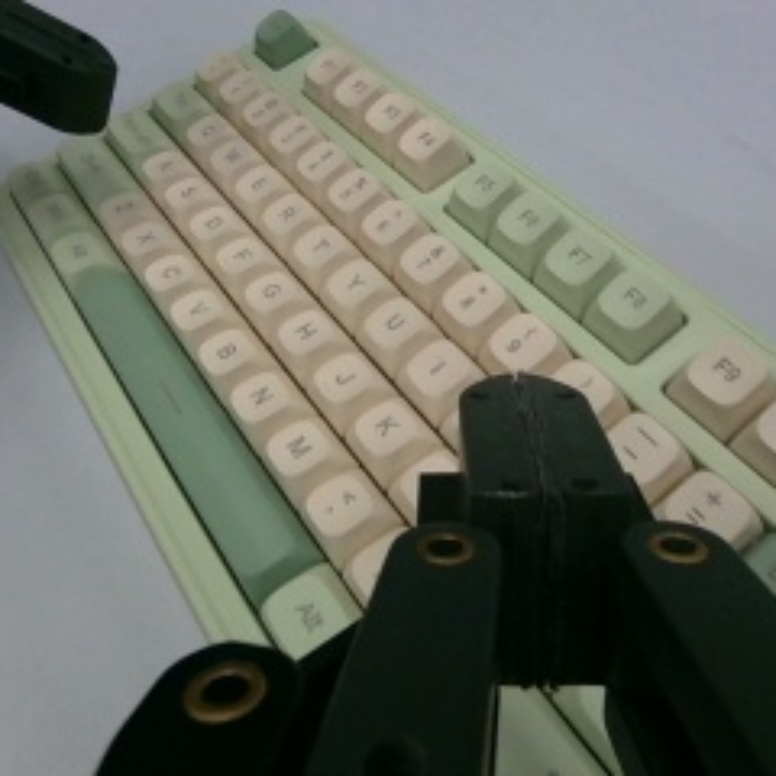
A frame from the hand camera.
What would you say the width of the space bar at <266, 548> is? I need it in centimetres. Approx. 1.6 centimetres
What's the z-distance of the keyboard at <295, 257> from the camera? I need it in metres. Approx. 0.201 metres
